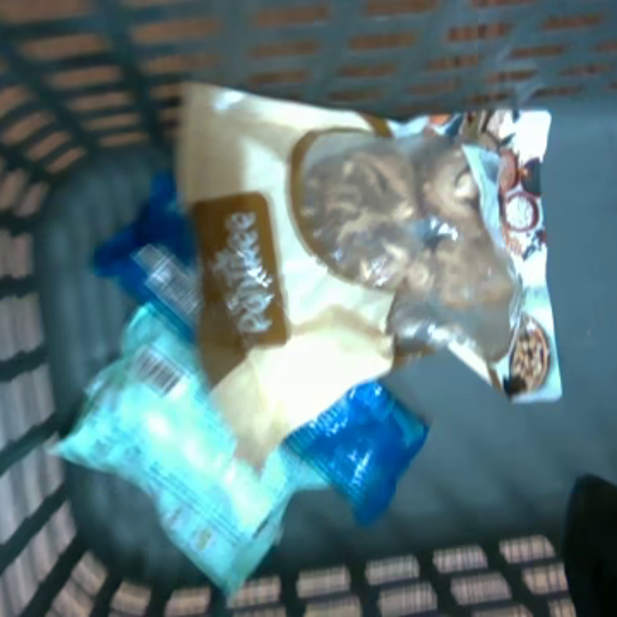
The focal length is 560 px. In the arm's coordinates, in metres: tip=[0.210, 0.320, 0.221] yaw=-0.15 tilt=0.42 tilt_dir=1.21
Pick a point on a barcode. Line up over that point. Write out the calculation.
Barcode: at (158, 371)
Going straight down, the gripper lands at: (228, 374)
Offset right in the image ≈ -0.033 m
Offset up in the image ≈ -0.005 m
Image right, in the arm's axes = (cos(yaw), sin(yaw)) = (cos(-0.15), sin(-0.15)) = (0.989, -0.149)
Image up, in the arm's axes = (-sin(yaw), cos(yaw)) = (0.149, 0.989)
Move = offset right × image right + offset up × image up = -0.033 × (0.989, -0.149) + (-0.005) × (0.149, 0.989) = (-0.033, 0.000) m
Target = tip + move = (0.210, 0.320) + (-0.033, 0.000) = (0.177, 0.320) m
Length of the move = √((-0.033)² + 0.000²) = 0.033 m
Lined up before the move (within 0.02 m)? 0.033 ≥ 0.02, so no
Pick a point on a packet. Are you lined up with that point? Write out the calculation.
Packet: at (149, 436)
Going straight down, the gripper lands at: (228, 374)
Offset right in the image ≈ -0.037 m
Offset up in the image ≈ -0.037 m
Image right, in the arm's axes = (cos(yaw), sin(yaw)) = (cos(-0.15), sin(-0.15)) = (0.989, -0.149)
Image up, in the arm's axes = (-sin(yaw), cos(yaw)) = (0.149, 0.989)
Move = offset right × image right + offset up × image up = -0.037 × (0.989, -0.149) + (-0.037) × (0.149, 0.989) = (-0.042, -0.031) m
Target = tip + move = (0.210, 0.320) + (-0.042, -0.031) = (0.168, 0.289) m
Length of the move = √((-0.042)² + (-0.031)²) = 0.052 m
Lined up (within 0.02 m)? 0.052 ≥ 0.02, so no
